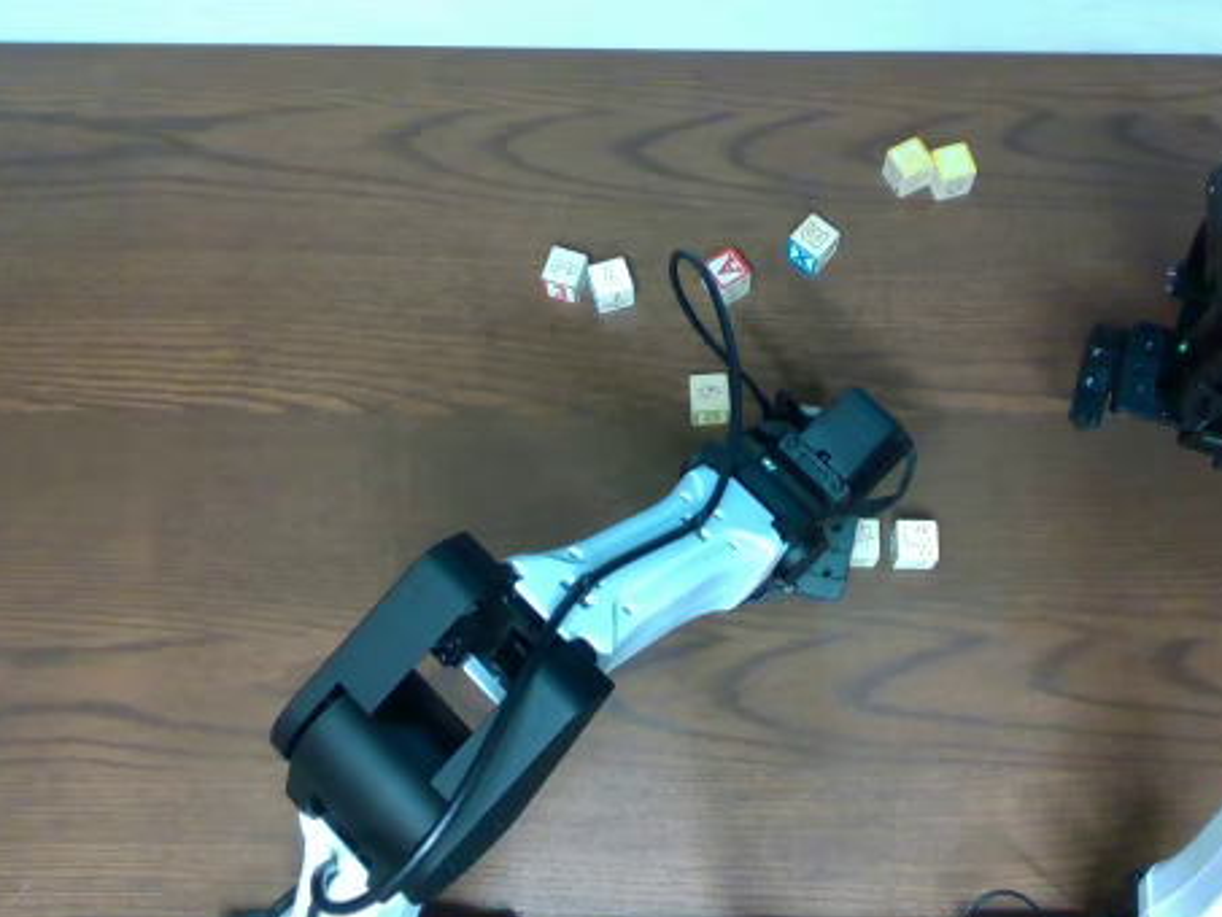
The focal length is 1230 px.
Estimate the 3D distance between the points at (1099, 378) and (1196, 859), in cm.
31.2
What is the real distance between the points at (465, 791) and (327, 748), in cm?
6.1
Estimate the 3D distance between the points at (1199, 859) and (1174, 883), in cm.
3.2
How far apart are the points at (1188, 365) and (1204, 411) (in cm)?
3.5
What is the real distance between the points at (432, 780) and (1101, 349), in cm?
54.5
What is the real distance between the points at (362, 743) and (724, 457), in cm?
24.9
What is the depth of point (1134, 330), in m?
0.796
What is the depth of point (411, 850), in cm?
47.4
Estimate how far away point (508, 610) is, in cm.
49.8
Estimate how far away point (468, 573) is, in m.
0.482
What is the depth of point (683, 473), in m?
0.677
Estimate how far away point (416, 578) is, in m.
0.482
